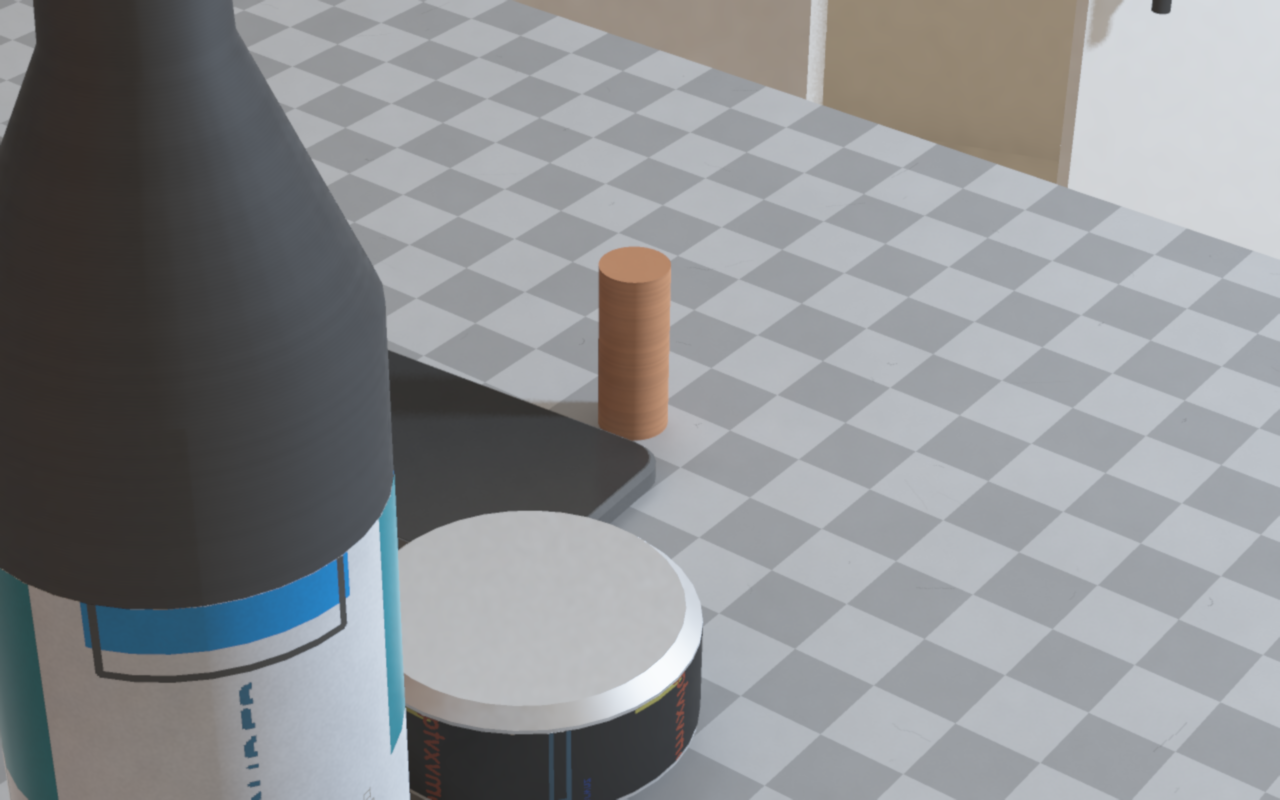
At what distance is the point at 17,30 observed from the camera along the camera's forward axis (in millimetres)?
981

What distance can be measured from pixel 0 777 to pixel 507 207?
0.306 metres

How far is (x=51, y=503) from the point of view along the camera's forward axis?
434 mm

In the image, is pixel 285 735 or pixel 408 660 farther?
pixel 408 660

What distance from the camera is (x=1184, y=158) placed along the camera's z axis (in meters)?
1.570

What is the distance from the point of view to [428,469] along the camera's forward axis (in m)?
0.728

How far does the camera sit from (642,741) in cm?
61.6

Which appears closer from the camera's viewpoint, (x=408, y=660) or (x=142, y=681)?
(x=142, y=681)

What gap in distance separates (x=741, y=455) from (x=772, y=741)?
12.5 cm

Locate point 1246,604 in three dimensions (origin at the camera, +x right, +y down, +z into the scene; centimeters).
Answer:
(16.0, 5.4, 69.4)

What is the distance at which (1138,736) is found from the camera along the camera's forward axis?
0.649 m

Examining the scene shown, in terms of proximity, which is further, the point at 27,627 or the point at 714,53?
the point at 714,53

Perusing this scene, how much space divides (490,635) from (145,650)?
183 millimetres

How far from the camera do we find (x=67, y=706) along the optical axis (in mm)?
458

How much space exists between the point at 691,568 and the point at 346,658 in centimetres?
24.7

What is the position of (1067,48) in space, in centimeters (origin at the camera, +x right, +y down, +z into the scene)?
(34.9, -28.7, 215.3)

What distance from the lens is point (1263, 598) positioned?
697 millimetres
